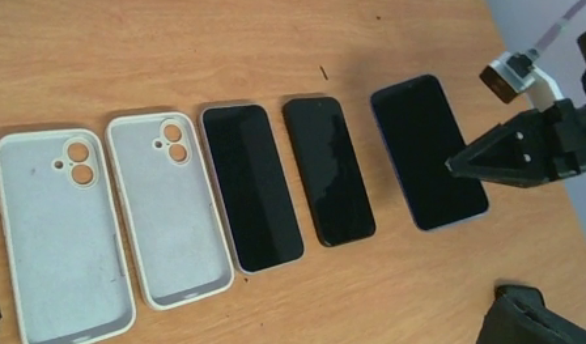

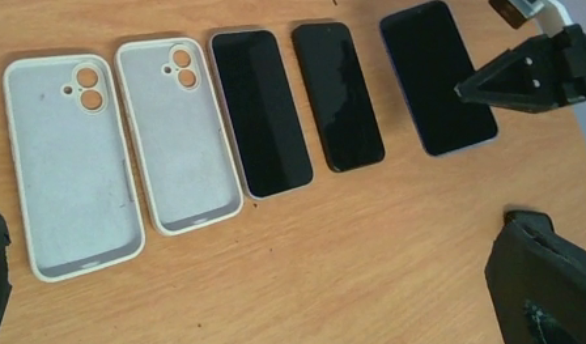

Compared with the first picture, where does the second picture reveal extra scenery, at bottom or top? bottom
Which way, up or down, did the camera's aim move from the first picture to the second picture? down
